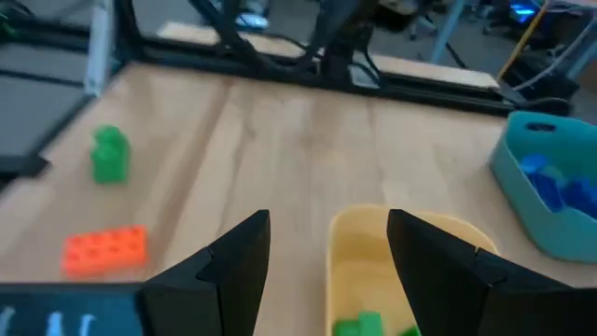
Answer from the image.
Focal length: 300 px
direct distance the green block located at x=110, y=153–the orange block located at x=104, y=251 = 4.3 inches
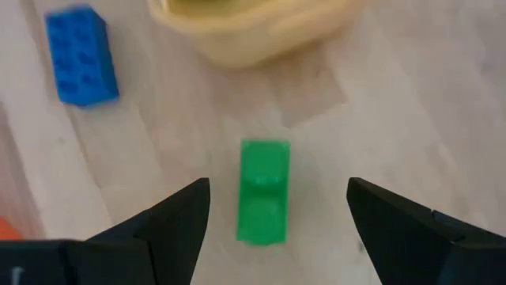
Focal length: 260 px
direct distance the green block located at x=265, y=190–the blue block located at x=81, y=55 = 5.8 inches
